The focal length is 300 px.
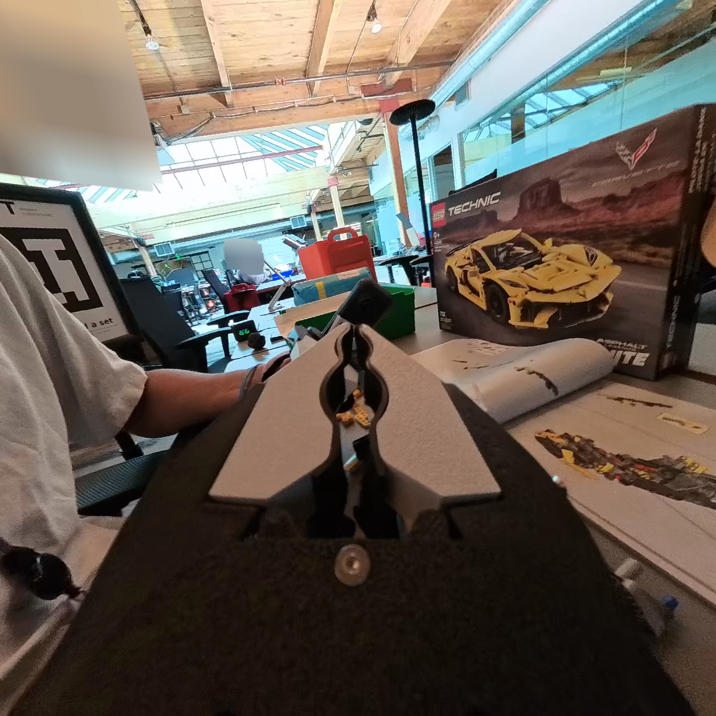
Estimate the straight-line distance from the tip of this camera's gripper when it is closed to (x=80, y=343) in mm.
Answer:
427

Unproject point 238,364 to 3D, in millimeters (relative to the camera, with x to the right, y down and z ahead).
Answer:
(-303, 18, 763)

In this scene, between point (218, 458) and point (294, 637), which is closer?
point (294, 637)

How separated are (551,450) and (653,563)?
10.2cm

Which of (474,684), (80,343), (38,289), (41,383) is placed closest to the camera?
(474,684)

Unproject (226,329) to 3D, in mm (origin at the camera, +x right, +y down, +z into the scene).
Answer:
(-539, -119, 1236)

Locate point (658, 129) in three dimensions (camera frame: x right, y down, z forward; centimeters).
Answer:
(27.9, -21.2, 27.8)

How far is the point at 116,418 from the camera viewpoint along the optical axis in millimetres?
410

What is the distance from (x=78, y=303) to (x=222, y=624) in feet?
2.498

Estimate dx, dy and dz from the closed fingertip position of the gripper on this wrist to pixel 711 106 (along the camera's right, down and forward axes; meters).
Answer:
(0.306, -0.202, 0.107)

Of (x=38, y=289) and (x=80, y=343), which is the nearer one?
(x=38, y=289)

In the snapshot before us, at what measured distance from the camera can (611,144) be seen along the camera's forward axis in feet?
1.025

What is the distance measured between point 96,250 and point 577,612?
2.762 ft

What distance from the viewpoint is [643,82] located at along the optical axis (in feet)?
10.215

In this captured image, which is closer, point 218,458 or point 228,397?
point 218,458

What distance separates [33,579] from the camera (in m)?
0.212

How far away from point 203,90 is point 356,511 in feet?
17.498

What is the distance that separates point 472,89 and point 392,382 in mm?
6161

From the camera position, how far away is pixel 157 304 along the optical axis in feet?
4.731

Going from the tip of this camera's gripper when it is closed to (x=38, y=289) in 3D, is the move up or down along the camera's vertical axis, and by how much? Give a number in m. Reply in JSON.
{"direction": "up", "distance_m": 0.062}

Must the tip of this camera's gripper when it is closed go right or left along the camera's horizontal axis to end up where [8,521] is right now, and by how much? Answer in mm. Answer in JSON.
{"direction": "left", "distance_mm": 258}

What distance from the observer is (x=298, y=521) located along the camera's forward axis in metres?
0.071

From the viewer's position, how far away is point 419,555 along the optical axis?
2.00 inches

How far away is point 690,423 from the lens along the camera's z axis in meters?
0.268

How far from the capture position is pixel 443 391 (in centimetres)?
9.2

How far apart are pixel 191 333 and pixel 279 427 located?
1.709 m

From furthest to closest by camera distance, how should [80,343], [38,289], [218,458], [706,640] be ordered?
[80,343]
[38,289]
[706,640]
[218,458]
